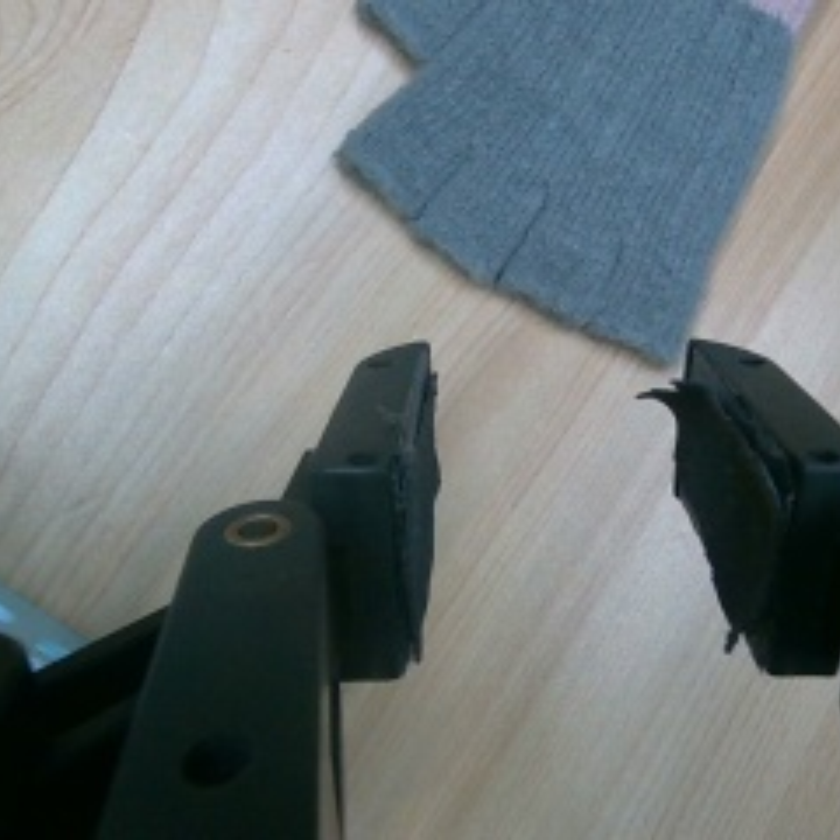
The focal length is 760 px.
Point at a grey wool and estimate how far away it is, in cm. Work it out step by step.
Pixel: (554, 155)
Edge pixels: (422, 66), (739, 196)
Size in pixels = √((739 - 422)² + (196 - 66)²) = 343 px
True size ≈ 8.8 cm
Depth = focal length × true size / size in pixels = 760 × 8.8 / 343 = 19.5 cm
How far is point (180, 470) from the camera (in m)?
0.167
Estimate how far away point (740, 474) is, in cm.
8.9
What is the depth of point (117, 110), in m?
0.179
